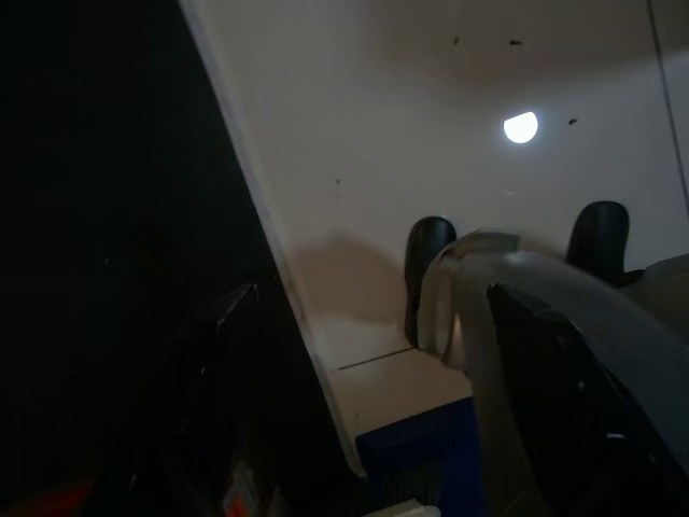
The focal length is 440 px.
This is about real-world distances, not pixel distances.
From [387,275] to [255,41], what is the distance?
373 mm

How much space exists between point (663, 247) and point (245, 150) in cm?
60.3

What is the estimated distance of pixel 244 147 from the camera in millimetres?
620

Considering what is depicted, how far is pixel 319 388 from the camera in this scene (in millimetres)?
805

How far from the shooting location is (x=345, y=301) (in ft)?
2.146

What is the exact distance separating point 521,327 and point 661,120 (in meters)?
0.656

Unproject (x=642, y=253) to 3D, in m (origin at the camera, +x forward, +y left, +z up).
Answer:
(0.615, -0.415, 0.005)

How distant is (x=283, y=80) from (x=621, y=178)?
48.9 centimetres

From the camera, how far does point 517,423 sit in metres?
0.108

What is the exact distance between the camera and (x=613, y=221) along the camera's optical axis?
1.994 feet

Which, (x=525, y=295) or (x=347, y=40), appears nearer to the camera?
(x=525, y=295)

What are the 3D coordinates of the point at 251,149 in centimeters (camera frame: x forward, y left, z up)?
(62.1, 13.7, 15.3)

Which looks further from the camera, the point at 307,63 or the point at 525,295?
the point at 307,63

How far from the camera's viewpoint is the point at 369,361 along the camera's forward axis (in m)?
0.670

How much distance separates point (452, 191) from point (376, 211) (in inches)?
4.38

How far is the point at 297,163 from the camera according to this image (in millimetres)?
621

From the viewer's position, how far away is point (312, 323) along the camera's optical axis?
66.3cm

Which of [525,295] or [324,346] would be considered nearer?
[525,295]

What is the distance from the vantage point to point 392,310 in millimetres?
653

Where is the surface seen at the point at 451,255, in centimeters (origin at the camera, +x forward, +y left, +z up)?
(38.7, -9.1, 0.1)

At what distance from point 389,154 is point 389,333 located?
262mm
